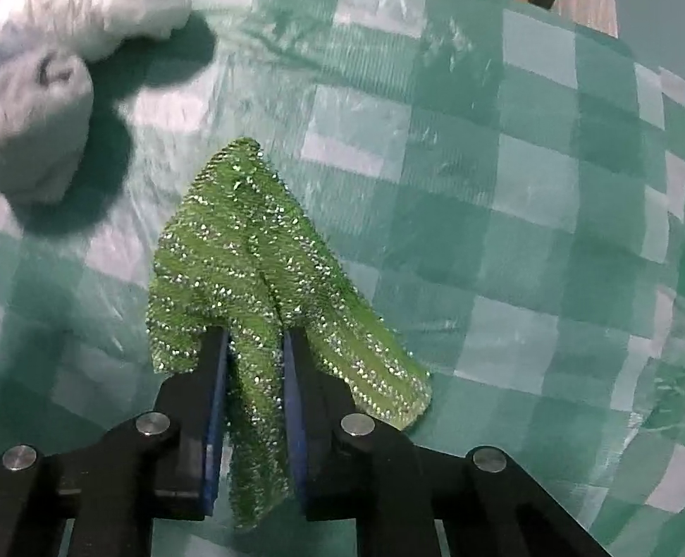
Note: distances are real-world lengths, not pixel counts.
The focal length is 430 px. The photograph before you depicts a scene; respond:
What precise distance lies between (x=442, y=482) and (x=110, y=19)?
0.17 metres

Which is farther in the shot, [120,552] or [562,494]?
[562,494]

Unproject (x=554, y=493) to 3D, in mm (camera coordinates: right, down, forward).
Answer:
(86, 83, 140)

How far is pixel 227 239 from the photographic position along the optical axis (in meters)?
0.12

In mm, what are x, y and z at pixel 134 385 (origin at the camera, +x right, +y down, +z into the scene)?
(-73, 40, 141)

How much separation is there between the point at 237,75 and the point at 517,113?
0.356ft

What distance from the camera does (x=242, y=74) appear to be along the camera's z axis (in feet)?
0.48

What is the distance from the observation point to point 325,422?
0.08 metres

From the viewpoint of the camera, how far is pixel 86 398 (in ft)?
0.46

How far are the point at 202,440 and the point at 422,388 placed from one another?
0.08 meters

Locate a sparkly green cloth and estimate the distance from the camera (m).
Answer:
(251,255), 0.117 m

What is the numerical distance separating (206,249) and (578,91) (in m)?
0.16

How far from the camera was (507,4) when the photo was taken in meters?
0.15

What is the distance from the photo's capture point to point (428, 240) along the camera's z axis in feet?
0.48

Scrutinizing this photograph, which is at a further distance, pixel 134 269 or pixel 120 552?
pixel 134 269

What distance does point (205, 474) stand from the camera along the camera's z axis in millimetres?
68

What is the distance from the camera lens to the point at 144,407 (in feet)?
0.46
